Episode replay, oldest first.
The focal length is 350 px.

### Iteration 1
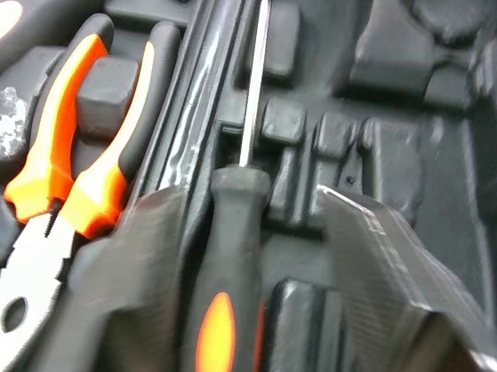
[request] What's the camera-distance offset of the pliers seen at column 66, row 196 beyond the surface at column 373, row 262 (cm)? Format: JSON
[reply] {"value_cm": 4.9}
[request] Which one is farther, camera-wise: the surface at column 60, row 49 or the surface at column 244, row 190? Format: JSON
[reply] {"value": "surface at column 60, row 49"}
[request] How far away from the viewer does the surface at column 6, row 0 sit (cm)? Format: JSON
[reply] {"value_cm": 14.7}

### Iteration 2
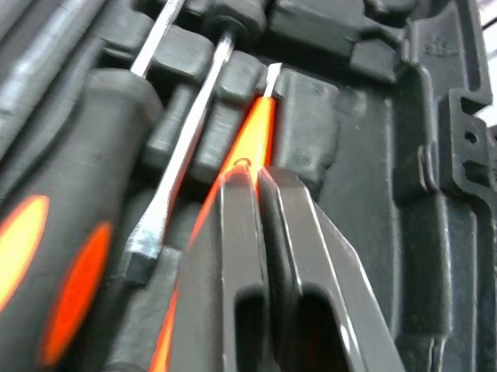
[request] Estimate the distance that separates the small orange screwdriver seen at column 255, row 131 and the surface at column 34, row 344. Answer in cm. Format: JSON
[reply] {"value_cm": 8.0}
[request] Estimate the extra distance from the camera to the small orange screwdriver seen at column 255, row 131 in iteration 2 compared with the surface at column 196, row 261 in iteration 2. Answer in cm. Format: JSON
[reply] {"value_cm": 4.9}
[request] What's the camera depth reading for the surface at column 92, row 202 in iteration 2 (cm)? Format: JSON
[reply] {"value_cm": 8.3}
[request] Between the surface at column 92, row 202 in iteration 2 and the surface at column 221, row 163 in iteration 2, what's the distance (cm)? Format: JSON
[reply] {"value_cm": 3.9}
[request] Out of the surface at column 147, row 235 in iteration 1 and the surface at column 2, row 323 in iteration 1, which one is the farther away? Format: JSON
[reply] {"value": "surface at column 2, row 323 in iteration 1"}
